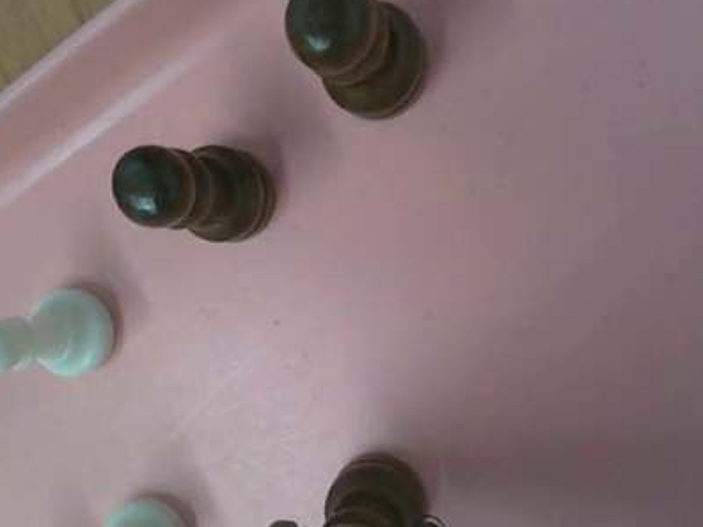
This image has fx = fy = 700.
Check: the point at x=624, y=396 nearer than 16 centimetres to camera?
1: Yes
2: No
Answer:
1
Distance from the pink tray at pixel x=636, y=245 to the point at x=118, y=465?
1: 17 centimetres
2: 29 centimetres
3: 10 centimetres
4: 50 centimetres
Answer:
3
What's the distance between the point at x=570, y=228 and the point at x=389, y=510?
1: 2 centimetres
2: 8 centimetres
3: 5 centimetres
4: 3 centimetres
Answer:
3
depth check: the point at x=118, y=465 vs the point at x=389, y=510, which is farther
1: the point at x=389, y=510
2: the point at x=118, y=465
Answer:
2
